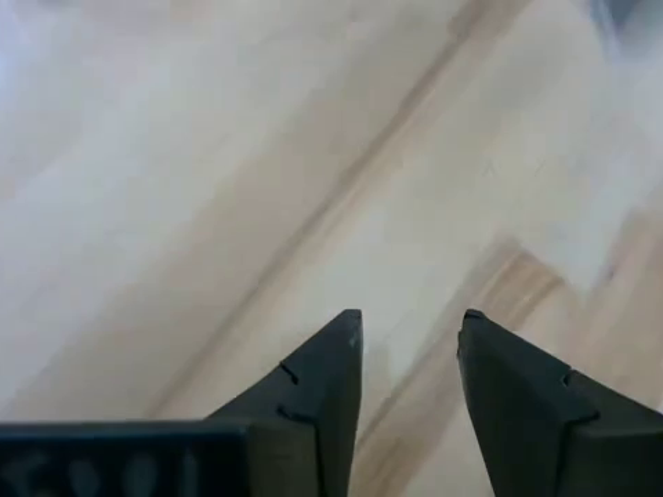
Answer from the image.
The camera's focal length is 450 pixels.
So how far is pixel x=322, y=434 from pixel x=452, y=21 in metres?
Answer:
0.184 m
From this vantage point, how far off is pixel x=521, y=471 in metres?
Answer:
0.070 m
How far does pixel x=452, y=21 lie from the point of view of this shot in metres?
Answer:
0.187 m
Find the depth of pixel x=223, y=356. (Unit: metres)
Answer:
0.140 m
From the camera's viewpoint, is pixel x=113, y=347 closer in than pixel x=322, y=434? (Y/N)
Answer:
N
